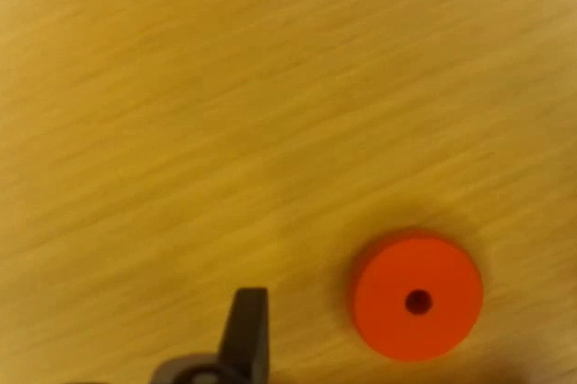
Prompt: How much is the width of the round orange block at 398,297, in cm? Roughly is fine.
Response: ~4 centimetres

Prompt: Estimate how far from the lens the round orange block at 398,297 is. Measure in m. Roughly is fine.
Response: ~0.18 metres

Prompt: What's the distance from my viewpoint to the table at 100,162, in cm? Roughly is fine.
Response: ~17 centimetres

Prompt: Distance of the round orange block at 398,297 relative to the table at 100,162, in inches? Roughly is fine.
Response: ~3 inches

